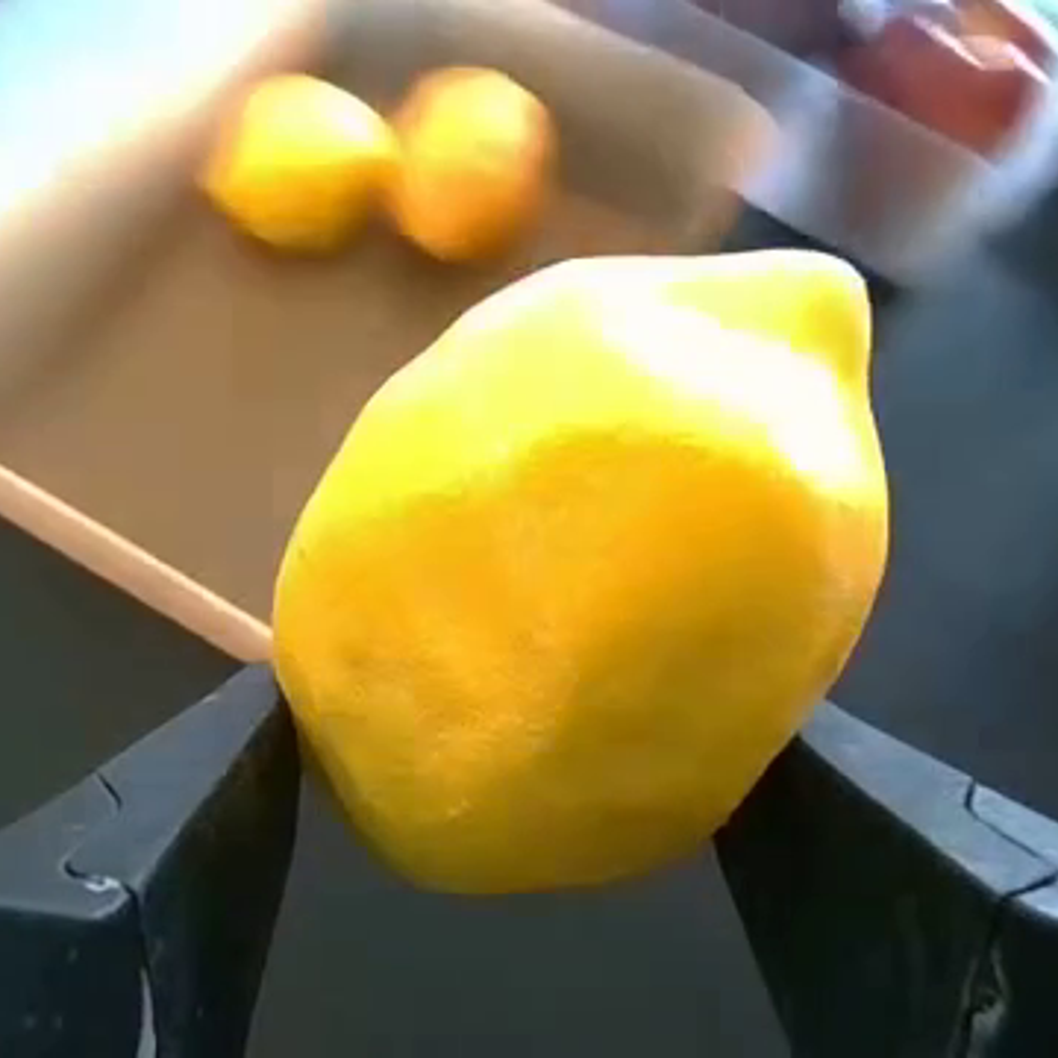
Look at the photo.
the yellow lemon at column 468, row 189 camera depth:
33.9 cm.
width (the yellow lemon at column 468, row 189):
5.5 cm.
